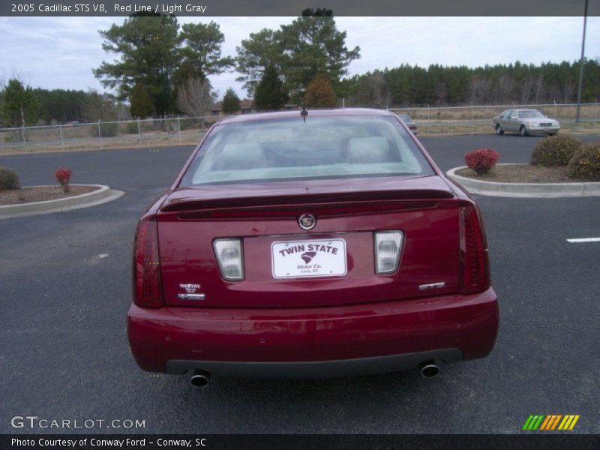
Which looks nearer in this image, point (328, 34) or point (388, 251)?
point (388, 251)

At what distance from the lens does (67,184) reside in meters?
10.4

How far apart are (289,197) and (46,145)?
3349 cm

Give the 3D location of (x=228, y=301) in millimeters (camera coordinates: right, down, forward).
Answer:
(-338, 363, 2336)

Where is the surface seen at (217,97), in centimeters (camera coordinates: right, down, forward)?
(-873, -1346, 5206)

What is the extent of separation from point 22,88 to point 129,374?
39.7 meters

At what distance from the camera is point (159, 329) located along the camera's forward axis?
92.4 inches

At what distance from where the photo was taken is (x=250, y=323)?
229 cm

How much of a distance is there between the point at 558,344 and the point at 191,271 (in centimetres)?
258

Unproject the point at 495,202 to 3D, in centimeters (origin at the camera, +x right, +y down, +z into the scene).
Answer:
(331, -39, 838)

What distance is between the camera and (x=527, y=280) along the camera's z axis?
4.62 meters

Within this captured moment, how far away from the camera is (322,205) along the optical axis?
2.29m

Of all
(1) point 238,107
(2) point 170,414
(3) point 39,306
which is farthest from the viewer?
(1) point 238,107

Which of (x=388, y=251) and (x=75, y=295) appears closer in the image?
(x=388, y=251)

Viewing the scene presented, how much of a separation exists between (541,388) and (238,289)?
1.89 meters

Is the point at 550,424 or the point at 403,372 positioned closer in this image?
the point at 550,424

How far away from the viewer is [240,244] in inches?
91.6

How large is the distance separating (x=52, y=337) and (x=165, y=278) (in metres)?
1.99

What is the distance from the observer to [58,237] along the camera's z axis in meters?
7.11

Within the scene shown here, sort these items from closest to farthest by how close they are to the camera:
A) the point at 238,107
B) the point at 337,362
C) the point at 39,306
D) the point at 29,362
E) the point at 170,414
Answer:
the point at 337,362
the point at 170,414
the point at 29,362
the point at 39,306
the point at 238,107

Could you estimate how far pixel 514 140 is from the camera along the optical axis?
23.0m

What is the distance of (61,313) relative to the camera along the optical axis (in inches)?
169

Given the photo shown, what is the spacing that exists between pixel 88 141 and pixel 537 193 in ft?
101
